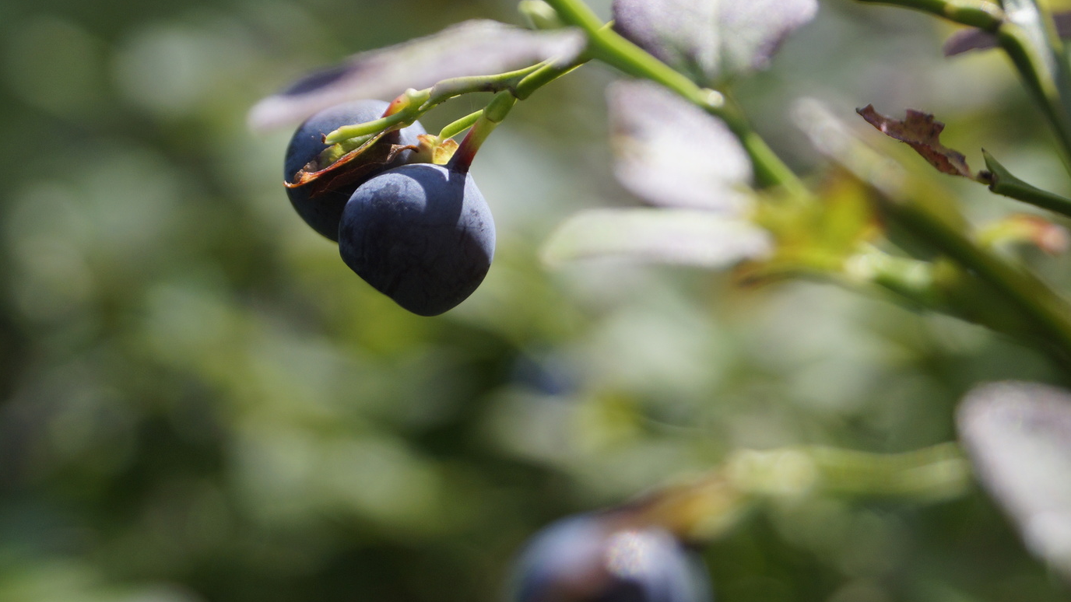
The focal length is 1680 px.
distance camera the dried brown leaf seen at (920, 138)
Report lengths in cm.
8.4 centimetres
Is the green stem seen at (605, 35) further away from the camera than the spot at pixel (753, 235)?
no
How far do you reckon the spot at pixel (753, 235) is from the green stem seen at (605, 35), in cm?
2.6 centimetres
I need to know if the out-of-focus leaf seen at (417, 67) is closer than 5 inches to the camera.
yes
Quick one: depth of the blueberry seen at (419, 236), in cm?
8.7 centimetres
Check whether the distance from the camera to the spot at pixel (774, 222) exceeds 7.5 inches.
no
